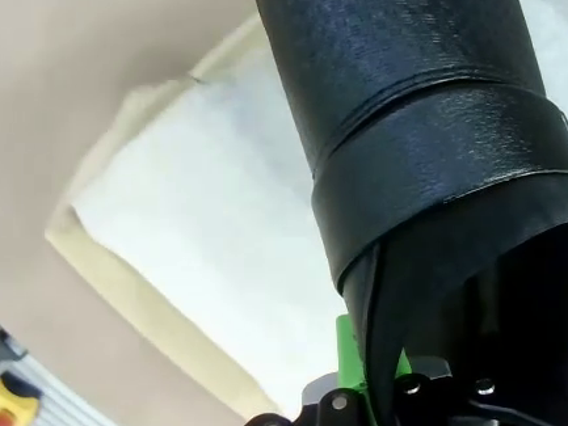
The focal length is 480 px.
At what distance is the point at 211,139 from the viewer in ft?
0.79

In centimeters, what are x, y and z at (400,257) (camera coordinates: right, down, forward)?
(2.3, 0.9, 9.1)

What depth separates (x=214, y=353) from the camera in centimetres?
43.4

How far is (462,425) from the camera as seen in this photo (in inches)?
3.72

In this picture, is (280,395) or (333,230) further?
(280,395)

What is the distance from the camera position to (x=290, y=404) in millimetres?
444

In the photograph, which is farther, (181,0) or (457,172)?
(181,0)

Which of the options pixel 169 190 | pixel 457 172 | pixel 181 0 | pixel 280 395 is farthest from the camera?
pixel 280 395

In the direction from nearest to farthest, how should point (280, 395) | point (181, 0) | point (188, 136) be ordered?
point (188, 136)
point (181, 0)
point (280, 395)

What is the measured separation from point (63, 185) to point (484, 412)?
0.39 metres

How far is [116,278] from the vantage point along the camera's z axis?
393 millimetres

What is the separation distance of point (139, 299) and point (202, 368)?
0.09 meters

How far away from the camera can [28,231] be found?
416mm

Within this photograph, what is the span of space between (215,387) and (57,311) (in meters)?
0.18

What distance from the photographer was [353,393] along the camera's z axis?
0.11m

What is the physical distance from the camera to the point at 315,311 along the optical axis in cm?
30.9

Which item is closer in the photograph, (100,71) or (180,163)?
(180,163)

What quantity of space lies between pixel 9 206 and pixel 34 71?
13.4 cm

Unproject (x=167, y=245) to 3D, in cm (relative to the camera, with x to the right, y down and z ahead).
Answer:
(-8.6, 2.4, 34.3)

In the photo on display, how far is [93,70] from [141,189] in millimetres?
128

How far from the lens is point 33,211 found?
1.333 ft

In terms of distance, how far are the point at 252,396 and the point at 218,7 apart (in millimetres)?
351

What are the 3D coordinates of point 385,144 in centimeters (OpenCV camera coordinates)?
(2.0, -1.4, 9.3)
